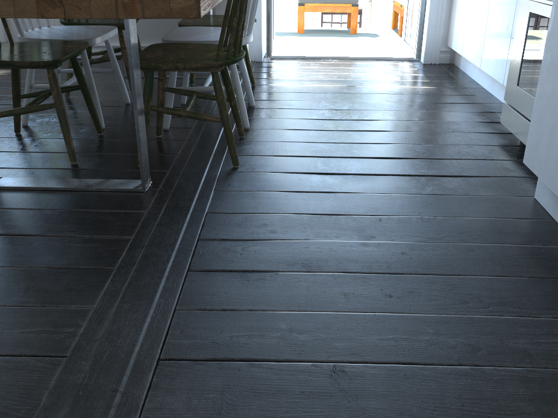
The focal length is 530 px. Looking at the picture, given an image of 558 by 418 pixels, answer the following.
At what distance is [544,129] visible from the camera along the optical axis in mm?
1734

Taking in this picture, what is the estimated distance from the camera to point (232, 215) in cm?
184

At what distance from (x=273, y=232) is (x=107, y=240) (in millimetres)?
526

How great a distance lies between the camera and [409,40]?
36.6 feet

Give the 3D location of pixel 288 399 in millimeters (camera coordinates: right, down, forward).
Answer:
(21, 391, 1153)

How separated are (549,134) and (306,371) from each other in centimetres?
112

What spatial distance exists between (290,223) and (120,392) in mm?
806

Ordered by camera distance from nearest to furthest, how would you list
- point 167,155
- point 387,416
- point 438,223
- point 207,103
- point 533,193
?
1. point 387,416
2. point 438,223
3. point 533,193
4. point 167,155
5. point 207,103

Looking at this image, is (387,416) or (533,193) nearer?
(387,416)

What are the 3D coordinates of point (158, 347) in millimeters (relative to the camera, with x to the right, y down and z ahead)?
(-279, 318, 1283)

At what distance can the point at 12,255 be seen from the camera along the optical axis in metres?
1.62

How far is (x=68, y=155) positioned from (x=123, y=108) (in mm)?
779

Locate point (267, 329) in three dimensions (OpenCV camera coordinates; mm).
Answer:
(-27, 291, 1341)

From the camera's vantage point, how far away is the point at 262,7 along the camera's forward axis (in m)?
3.86

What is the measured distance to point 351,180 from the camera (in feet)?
6.91

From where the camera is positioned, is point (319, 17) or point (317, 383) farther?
point (319, 17)

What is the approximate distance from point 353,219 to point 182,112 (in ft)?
2.73

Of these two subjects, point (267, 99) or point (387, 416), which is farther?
point (267, 99)

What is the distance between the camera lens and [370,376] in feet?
3.96

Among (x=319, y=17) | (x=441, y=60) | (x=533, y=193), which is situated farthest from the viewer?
(x=319, y=17)

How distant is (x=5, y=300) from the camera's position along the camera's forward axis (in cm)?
144

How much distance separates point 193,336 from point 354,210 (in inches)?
31.3

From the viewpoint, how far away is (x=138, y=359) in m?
1.25
